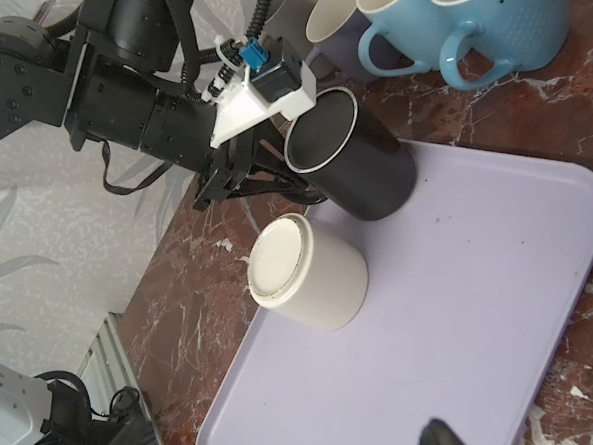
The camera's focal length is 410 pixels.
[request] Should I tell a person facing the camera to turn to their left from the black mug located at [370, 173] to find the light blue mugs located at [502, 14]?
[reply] yes
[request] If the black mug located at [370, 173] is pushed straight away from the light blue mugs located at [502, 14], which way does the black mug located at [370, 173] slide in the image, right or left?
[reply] left
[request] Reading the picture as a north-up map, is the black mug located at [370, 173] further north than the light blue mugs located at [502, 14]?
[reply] no
